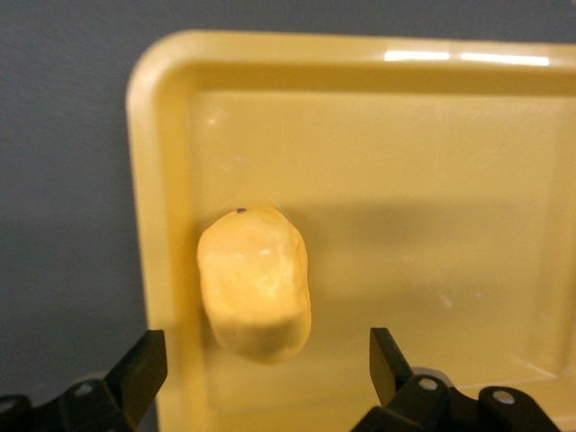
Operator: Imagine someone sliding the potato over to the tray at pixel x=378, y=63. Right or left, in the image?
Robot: right
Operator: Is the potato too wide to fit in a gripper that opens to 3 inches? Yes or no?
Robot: no
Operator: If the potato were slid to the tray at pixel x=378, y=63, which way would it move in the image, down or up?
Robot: up
